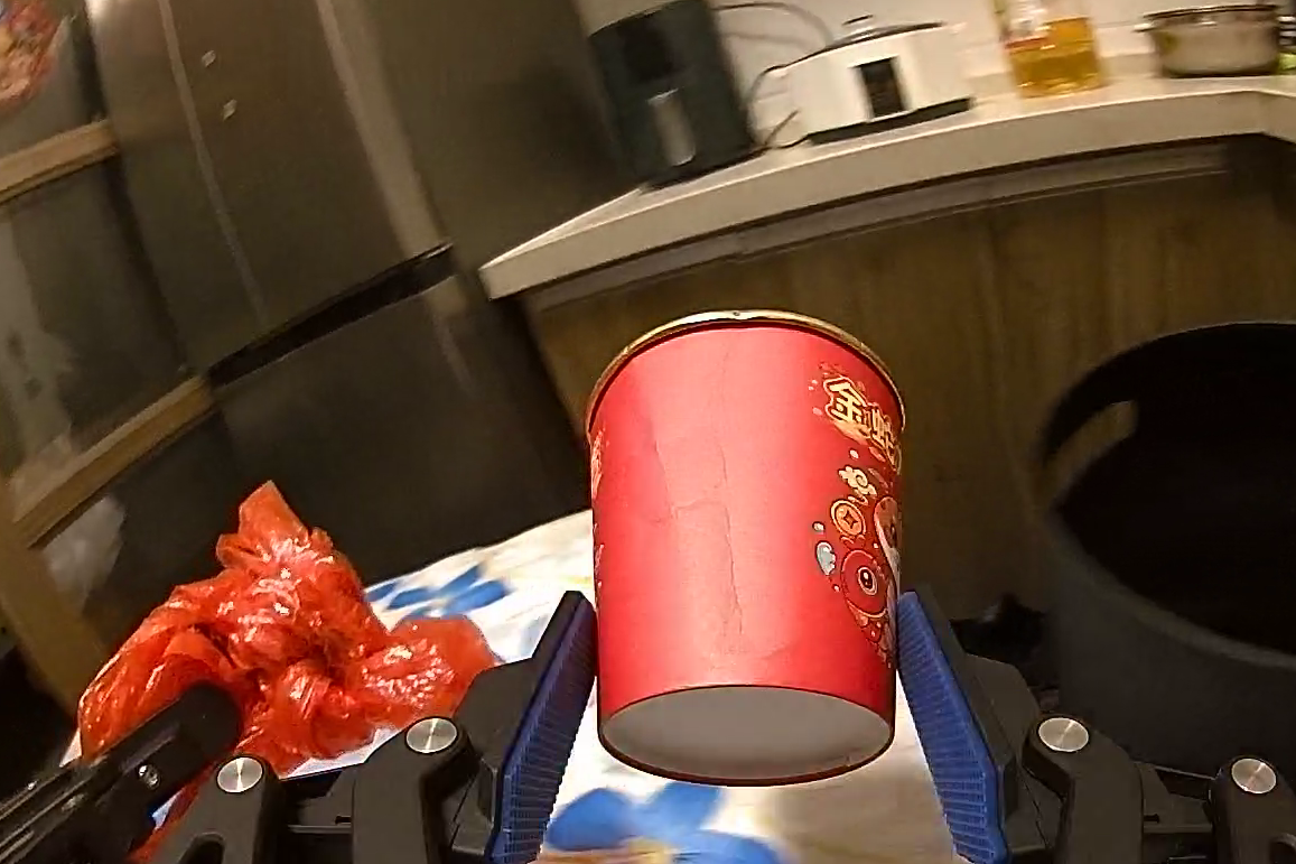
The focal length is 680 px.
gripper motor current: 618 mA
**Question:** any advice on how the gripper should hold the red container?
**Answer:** squeeze it gently, since its thin side is already creased and could crumple.

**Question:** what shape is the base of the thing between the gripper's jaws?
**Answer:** round, like a circle

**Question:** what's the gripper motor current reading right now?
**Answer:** the gripper motor current is 618 mA.

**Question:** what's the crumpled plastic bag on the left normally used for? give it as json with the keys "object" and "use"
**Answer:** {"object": "plastic bag", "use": "carrying or holding things"}

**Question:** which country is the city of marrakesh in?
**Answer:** morocco

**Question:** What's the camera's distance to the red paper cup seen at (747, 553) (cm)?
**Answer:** about 10.9 cm

